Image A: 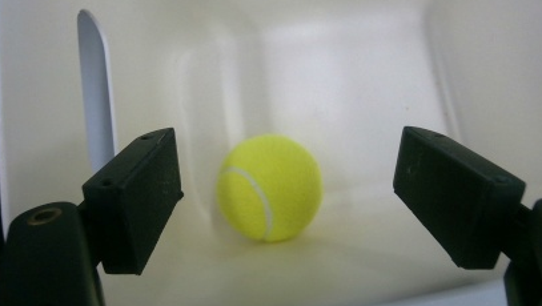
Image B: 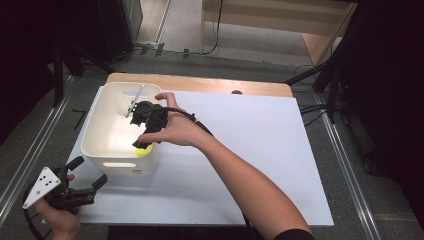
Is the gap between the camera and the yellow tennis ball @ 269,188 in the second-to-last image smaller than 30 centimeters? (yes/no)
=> yes
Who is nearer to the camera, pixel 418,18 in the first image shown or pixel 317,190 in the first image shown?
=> pixel 317,190 in the first image shown
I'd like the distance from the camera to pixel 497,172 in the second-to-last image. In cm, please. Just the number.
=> 7.2
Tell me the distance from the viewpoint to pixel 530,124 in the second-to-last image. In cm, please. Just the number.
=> 19.0
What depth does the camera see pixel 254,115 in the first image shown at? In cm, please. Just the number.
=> 23.6
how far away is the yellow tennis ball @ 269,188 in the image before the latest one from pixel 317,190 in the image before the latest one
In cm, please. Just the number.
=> 3.4
